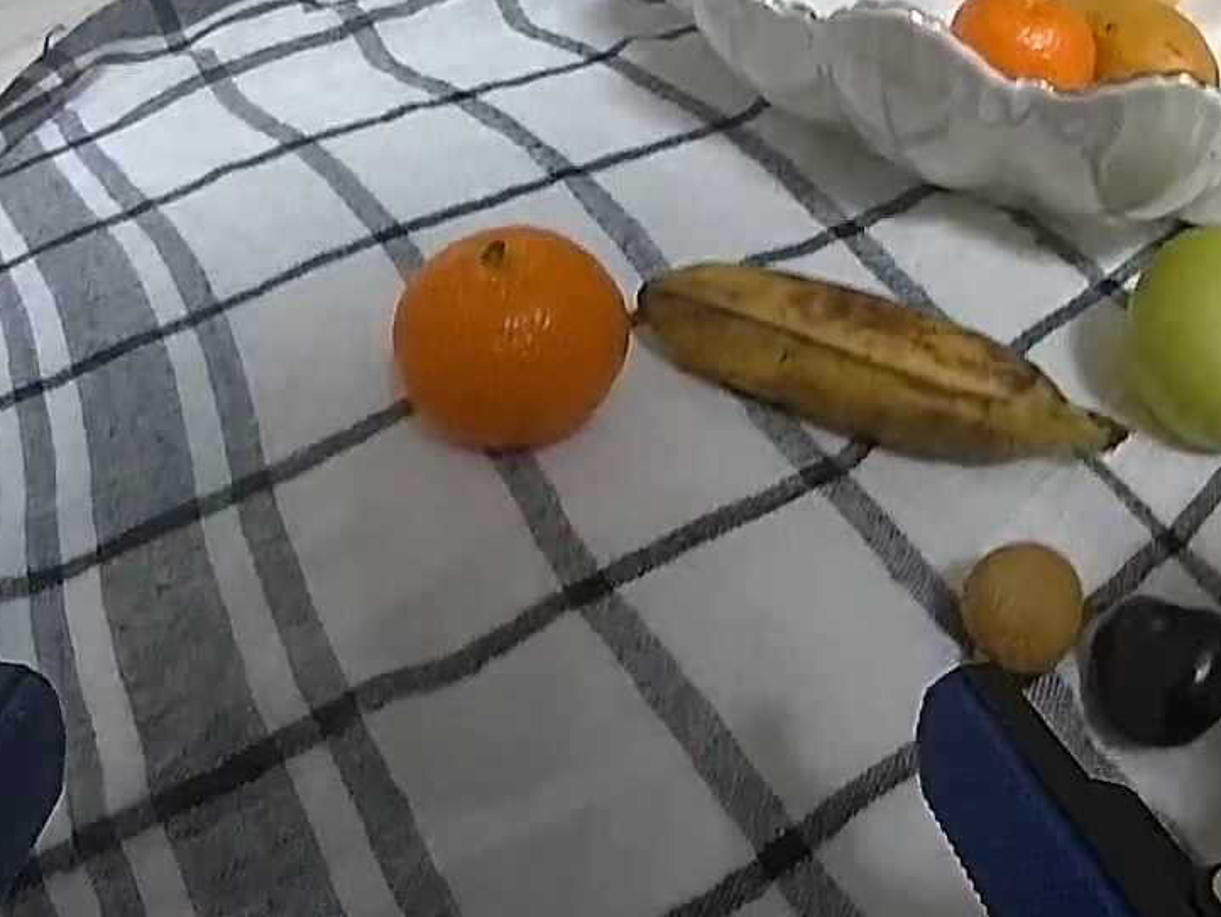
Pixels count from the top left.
If the frame were rotated by one half-turn, where would the banana at (875, 361) sit relative to the dark plum at (1166, 672), left or right? -> right
After flipping this image so top swaps with bottom, is the small tan fruit at (1022, 604) on the right or left? -> right
Turn this picture upside down. Is the dark plum at (1166, 672) then on the left or right of the banana at (875, 361)? -> left
